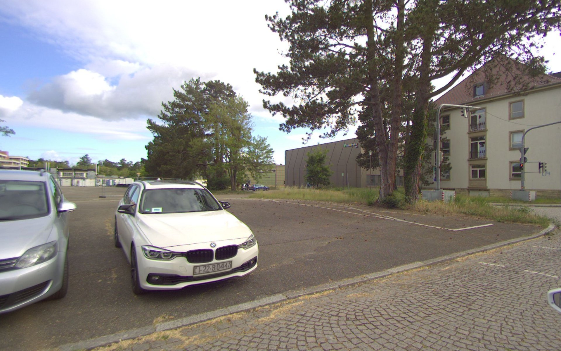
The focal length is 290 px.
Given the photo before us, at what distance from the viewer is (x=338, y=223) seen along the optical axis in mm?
9954

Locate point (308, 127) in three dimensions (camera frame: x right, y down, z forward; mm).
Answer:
(1201, -2225, 13166)

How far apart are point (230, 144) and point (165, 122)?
13.2 meters

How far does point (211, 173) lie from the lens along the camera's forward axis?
151 ft

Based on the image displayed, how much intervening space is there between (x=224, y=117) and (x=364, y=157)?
68.6 feet

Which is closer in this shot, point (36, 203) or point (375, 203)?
point (36, 203)

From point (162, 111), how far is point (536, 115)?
5074cm

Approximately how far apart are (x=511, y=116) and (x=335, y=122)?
32.6 meters

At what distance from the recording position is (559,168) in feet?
101

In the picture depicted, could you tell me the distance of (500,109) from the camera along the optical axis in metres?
35.5

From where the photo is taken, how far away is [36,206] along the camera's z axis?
4758 millimetres

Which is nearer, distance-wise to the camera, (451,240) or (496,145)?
(451,240)

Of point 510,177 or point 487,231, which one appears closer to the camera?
point 487,231

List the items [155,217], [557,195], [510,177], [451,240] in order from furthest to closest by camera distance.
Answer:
[510,177], [557,195], [451,240], [155,217]

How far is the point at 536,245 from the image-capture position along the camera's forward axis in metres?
7.33

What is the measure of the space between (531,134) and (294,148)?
48.2m

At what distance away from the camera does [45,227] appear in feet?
12.0

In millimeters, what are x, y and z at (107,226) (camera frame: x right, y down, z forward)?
(-5012, 1348, 8233)

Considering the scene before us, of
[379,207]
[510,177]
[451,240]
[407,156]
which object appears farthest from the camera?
[510,177]

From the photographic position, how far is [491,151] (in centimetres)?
3620

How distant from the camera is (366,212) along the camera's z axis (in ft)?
43.5

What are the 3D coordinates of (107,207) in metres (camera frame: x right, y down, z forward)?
(-7.76, 1.28, 12.78)

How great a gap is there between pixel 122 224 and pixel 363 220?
329 inches
